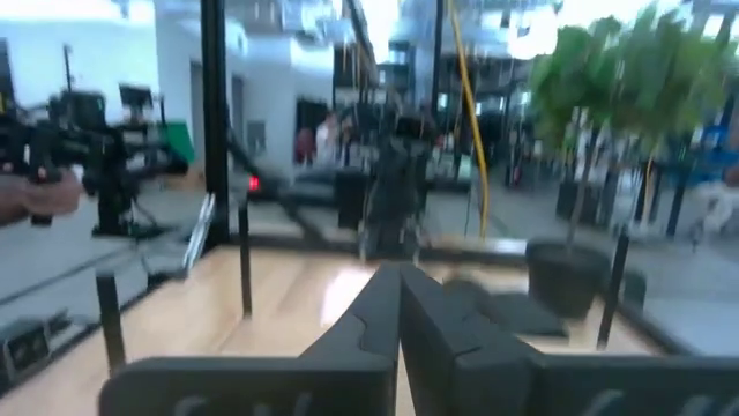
depth at the spot at (499, 37) - 3.82 m
depth gap the spot at (131, 73) vs the spot at (677, 217) - 0.78 m
distance camera to the spot at (300, 195) - 1.15 m
direct distance the spot at (677, 217)–the spot at (535, 265) - 3.36 m
the spot at (408, 170) ↔ the spot at (131, 73) distance - 4.28 m
depth at the spot at (535, 265) - 0.57 m
distance from camera to the spot at (408, 170) - 0.61 m
the spot at (666, 247) observed depth - 3.13 m
